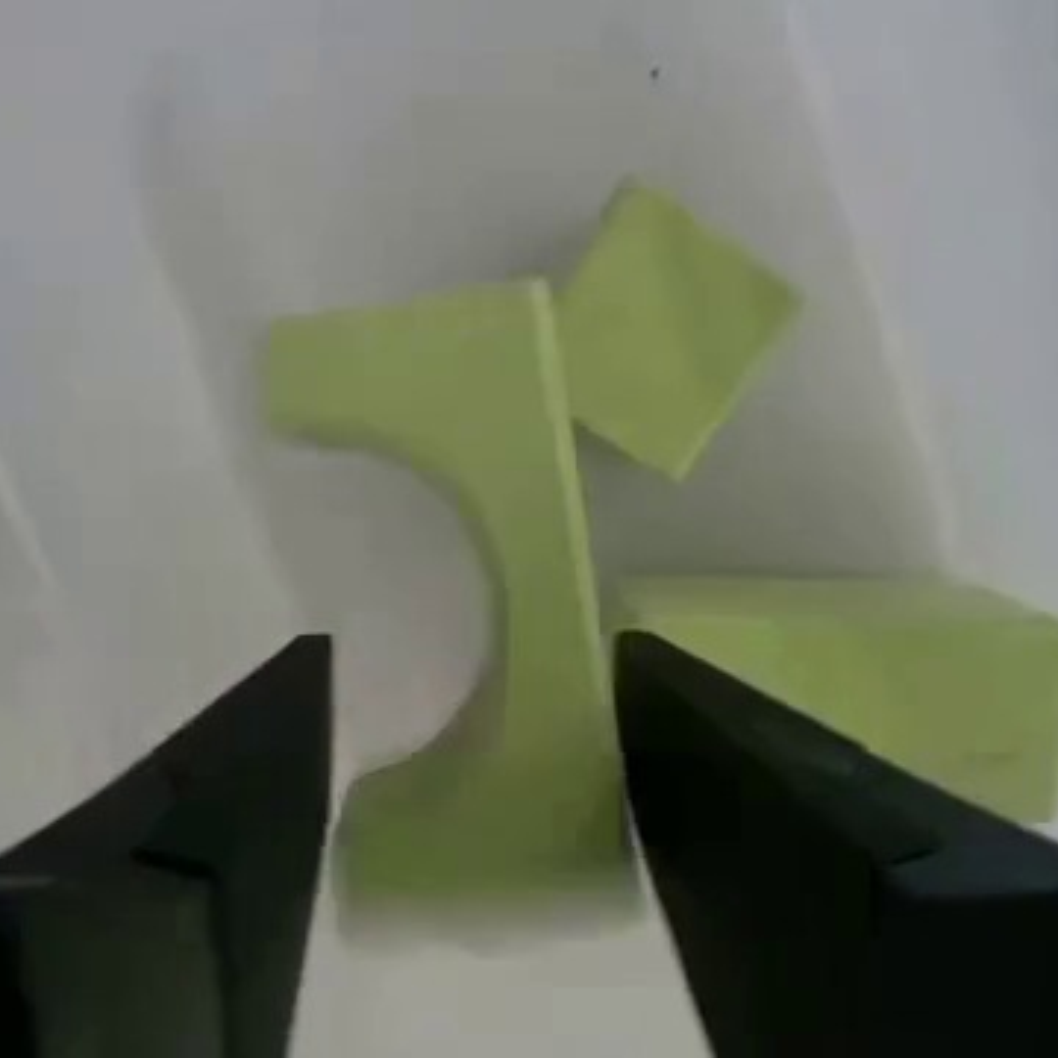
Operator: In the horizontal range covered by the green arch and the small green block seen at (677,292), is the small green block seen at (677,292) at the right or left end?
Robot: right
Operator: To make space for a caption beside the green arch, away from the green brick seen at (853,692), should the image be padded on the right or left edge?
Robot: left
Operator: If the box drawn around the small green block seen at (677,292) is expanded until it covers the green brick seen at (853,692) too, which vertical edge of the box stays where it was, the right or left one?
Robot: left
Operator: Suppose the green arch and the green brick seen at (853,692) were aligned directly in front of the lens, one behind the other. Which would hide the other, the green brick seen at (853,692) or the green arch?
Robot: the green arch
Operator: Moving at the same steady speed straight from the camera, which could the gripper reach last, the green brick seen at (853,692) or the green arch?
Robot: the green brick
